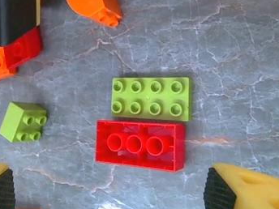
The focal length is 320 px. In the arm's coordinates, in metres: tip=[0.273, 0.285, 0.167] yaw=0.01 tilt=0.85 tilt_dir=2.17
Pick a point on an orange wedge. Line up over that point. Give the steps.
Orange wedge: at (95, 1)
Spot straight below the gripper: (225, 150)
Error right in the image ≈ -0.083 m
Error up in the image ≈ 0.116 m
Image right, in the arm's axes = (cos(yaw), sin(yaw)) = (cos(0.01), sin(0.01)) = (1.000, 0.010)
Image up, in the arm's axes = (-sin(yaw), cos(yaw)) = (-0.010, 1.000)
Move = error right * image right + error up * image up = -0.083 * (1.000, 0.010) + 0.116 * (-0.010, 1.000) = (-0.084, 0.115) m
Target = tip + move = (0.273, 0.285) + (-0.084, 0.115) = (0.189, 0.400) m
Distance to move = sqrt((-0.084)^2 + 0.115^2) = 0.142 m
Lined up already (within 0.02 m)? 0.142 >= 0.02, so no
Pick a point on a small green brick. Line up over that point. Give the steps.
Small green brick: at (23, 121)
Spot straight below the gripper: (225, 150)
Error right in the image ≈ -0.162 m
Error up in the image ≈ 0.022 m
Image right, in the arm's axes = (cos(yaw), sin(yaw)) = (cos(0.01), sin(0.01)) = (1.000, 0.010)
Image up, in the arm's axes = (-sin(yaw), cos(yaw)) = (-0.010, 1.000)
Move = error right * image right + error up * image up = -0.162 * (1.000, 0.010) + 0.022 * (-0.010, 1.000) = (-0.162, 0.020) m
Target = tip + move = (0.273, 0.285) + (-0.162, 0.020) = (0.111, 0.305) m
Distance to move = sqrt((-0.162)^2 + 0.020^2) = 0.163 m
Lined up already (within 0.02 m)? 0.163 >= 0.02, so no
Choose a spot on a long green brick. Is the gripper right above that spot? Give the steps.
Long green brick: at (151, 98)
Spot straight below the gripper: (225, 150)
Error right in the image ≈ -0.049 m
Error up in the image ≈ 0.037 m
Image right, in the arm's axes = (cos(yaw), sin(yaw)) = (cos(0.01), sin(0.01)) = (1.000, 0.010)
Image up, in the arm's axes = (-sin(yaw), cos(yaw)) = (-0.010, 1.000)
Move = error right * image right + error up * image up = -0.049 * (1.000, 0.010) + 0.037 * (-0.010, 1.000) = (-0.049, 0.037) m
Target = tip + move = (0.273, 0.285) + (-0.049, 0.037) = (0.224, 0.322) m
Distance to move = sqrt((-0.049)^2 + 0.037^2) = 0.061 m
Lined up (within 0.02 m)? 0.061 >= 0.02, so no
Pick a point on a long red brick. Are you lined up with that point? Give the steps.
Long red brick: at (139, 145)
Spot straight below the gripper: (225, 150)
Error right in the image ≈ -0.056 m
Error up in the image ≈ 0.004 m
Image right, in the arm's axes = (cos(yaw), sin(yaw)) = (cos(0.01), sin(0.01)) = (1.000, 0.010)
Image up, in the arm's axes = (-sin(yaw), cos(yaw)) = (-0.010, 1.000)
Move = error right * image right + error up * image up = -0.056 * (1.000, 0.010) + 0.004 * (-0.010, 1.000) = (-0.056, 0.003) m
Target = tip + move = (0.273, 0.285) + (-0.056, 0.003) = (0.217, 0.288) m
Distance to move = sqrt((-0.056)^2 + 0.003^2) = 0.056 m
Lined up (within 0.02 m)? 0.056 >= 0.02, so no
